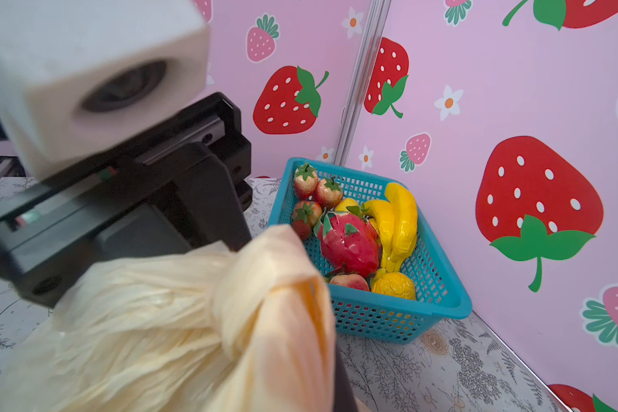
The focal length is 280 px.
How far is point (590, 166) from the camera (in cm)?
37.3
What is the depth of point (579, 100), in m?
0.384
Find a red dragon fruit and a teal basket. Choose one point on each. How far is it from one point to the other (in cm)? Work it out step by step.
Red dragon fruit: at (345, 234), depth ≈ 42.4 cm
Teal basket: at (434, 277), depth ≈ 40.1 cm
Gap across the image ≈ 13.7 cm
Depth gap = 42.4 - 40.1 = 2.3 cm
Total distance = sqrt(gap across the image^2 + depth gap^2) = sqrt(13.7^2 + 2.3^2) = 13.9 cm
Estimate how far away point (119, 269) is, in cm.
7.9
